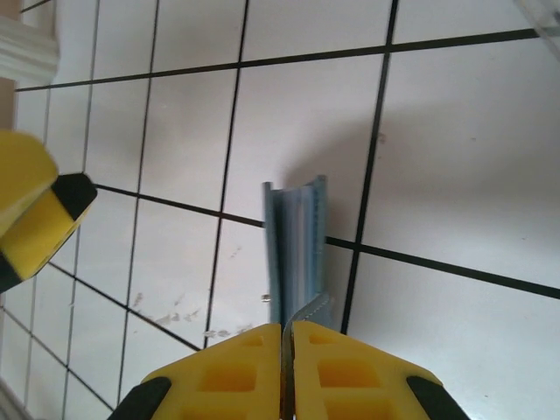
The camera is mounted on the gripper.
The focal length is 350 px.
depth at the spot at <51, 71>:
15.1 in
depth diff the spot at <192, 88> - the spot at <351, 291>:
2.8 in
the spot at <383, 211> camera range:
6.7 in
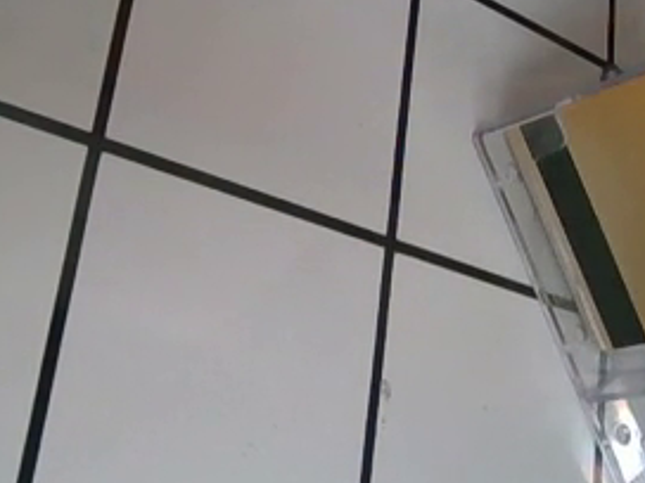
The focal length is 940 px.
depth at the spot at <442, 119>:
12.4 in
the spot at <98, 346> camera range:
9.1 in
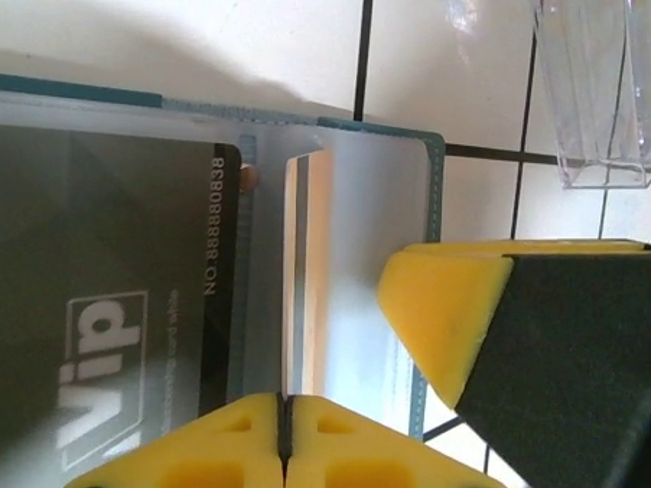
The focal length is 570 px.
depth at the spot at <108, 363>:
3.9 in
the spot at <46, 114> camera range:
3.3 in
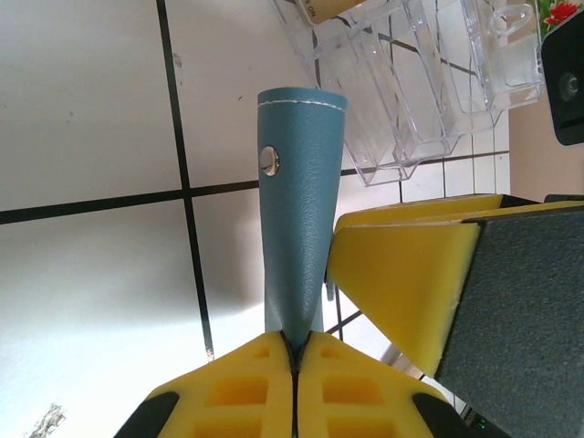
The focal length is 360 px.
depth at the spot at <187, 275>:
6.2 in
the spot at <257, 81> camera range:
7.3 in
